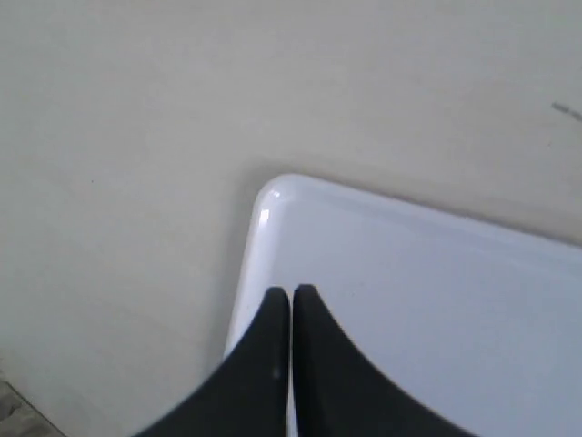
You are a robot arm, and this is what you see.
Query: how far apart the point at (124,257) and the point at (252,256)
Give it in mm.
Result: 140 mm
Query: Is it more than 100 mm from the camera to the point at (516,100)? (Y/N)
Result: Y
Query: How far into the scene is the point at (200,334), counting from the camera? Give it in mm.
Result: 349 mm
